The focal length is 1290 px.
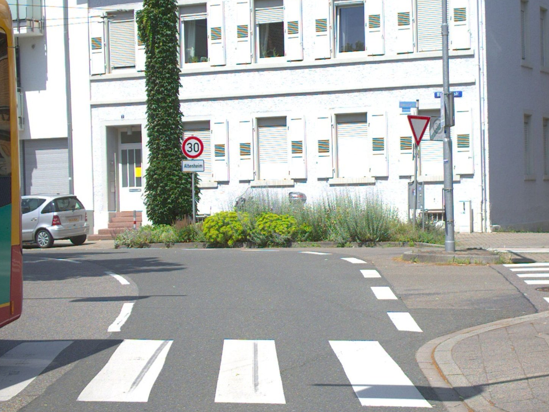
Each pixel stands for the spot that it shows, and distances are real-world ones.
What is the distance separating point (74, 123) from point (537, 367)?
33039mm

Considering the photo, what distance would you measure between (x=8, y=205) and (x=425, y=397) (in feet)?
12.0

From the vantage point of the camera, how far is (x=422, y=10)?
37.3 metres

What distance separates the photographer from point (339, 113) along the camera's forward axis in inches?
1510

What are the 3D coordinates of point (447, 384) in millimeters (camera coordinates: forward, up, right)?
(10277, -1413, 1378)

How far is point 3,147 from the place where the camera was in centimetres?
1073

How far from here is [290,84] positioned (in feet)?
128

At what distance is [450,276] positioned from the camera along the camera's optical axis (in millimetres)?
19088

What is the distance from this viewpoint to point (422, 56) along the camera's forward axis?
3730 centimetres

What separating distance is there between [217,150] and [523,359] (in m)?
23.0

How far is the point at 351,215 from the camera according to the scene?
1218 inches

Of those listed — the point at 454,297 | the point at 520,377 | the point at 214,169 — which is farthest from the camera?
the point at 214,169

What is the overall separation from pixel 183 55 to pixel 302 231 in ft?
21.9

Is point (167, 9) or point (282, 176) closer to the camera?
point (167, 9)

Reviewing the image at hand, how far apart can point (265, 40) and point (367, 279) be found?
71.4ft

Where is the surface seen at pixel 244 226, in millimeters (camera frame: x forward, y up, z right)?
(32074, -513, -745)

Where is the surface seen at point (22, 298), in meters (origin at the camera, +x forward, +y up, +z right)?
(10.67, -0.75, -2.07)

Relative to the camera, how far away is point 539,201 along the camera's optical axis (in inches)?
1585

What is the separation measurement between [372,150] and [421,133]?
5.48ft

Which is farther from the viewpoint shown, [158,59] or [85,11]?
[85,11]

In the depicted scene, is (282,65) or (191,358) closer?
(191,358)

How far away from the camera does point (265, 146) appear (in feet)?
129

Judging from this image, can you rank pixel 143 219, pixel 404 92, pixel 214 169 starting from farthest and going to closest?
pixel 143 219 > pixel 404 92 > pixel 214 169
